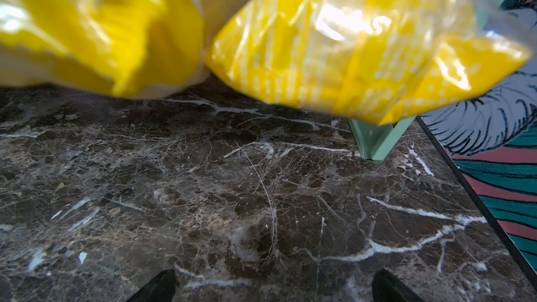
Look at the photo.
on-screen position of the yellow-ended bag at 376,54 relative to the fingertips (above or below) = above
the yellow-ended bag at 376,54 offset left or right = right: 27 millimeters
